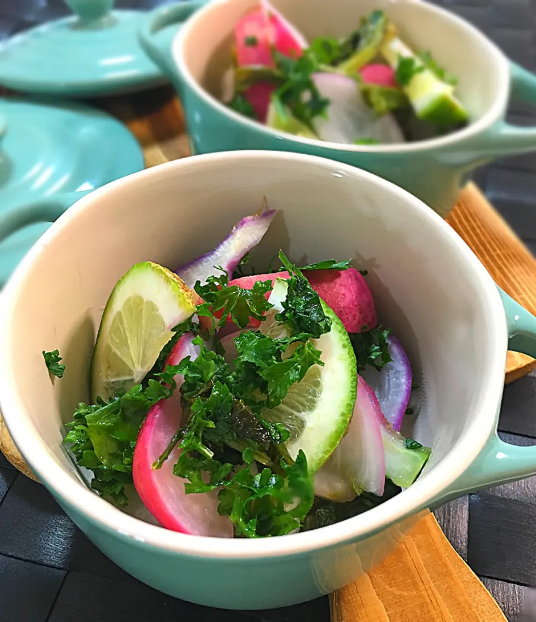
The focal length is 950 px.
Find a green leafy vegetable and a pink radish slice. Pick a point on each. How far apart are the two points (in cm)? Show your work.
Green leafy vegetable: pixel (302, 305), depth ≈ 20.2 cm
Pink radish slice: pixel (164, 479), depth ≈ 18.4 cm
Difference in the image plane ≈ 4.3 cm
Depth difference = 20.2 - 18.4 = 1.8 cm
Total distance = √(difference in the image plane² + depth difference²) = √(4.3² + 1.8²) = 4.7 cm
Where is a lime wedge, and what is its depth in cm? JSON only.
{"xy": [316, 390], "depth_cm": 19.5}
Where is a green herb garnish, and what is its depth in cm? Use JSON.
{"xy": [371, 348], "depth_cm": 22.3}
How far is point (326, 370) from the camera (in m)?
0.197
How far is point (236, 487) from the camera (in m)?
0.182
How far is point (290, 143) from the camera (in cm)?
24.8
